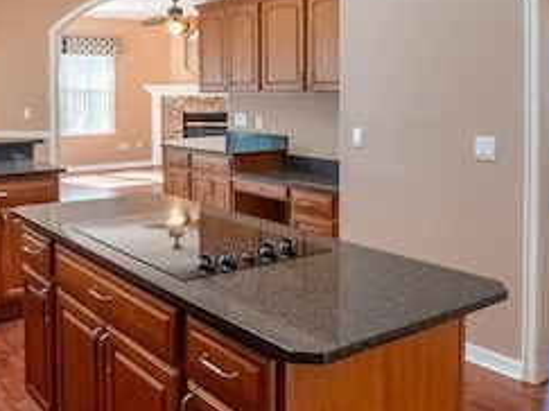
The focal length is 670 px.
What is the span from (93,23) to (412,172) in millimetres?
8221

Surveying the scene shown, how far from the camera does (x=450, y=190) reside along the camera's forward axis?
3.63m

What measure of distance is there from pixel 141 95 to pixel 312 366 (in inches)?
406

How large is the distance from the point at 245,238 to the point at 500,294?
85cm

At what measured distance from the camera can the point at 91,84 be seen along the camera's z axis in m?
10.8

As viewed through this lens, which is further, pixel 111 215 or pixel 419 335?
pixel 111 215

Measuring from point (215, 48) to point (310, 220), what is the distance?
1.84 m

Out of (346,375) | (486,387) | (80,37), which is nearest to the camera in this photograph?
(346,375)

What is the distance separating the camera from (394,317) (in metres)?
1.62

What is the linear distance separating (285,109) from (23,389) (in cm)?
295

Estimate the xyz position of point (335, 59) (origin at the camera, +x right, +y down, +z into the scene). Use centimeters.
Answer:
(40, -98, 439)

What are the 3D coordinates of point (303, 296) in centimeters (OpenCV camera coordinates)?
(7, 22, 175)

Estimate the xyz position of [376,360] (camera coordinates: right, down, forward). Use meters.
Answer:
(0.22, 0.34, 1.61)

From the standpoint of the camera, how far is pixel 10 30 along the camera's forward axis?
791cm

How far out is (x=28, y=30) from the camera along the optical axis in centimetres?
780

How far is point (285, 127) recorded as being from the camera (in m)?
5.35

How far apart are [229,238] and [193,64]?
9.44 meters

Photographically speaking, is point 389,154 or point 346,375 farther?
point 389,154

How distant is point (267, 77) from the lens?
4928 millimetres

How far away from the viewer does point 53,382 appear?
8.56ft

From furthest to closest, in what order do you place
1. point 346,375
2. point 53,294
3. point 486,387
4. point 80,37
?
point 80,37
point 486,387
point 53,294
point 346,375

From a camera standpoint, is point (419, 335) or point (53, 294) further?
point (53, 294)

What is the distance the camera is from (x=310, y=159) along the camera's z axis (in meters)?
5.18
